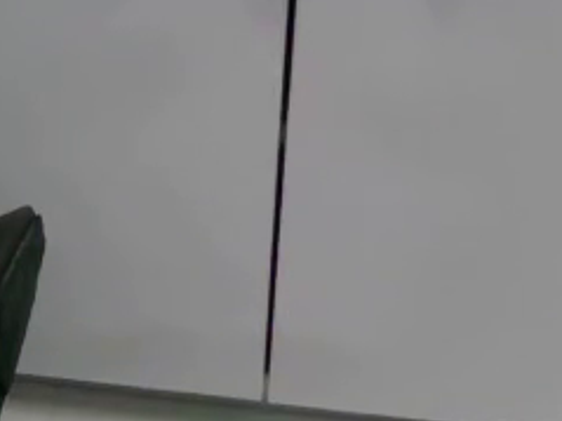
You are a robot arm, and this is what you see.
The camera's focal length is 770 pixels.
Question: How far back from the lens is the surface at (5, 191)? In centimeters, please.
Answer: 50.9 centimeters

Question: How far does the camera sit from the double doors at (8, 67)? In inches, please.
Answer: 16.9 inches

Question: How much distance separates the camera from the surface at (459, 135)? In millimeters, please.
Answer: 427 millimeters

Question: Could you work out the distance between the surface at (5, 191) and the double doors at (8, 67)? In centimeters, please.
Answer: 10.9 centimeters

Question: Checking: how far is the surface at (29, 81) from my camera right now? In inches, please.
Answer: 17.1 inches

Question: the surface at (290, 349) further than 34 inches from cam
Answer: no

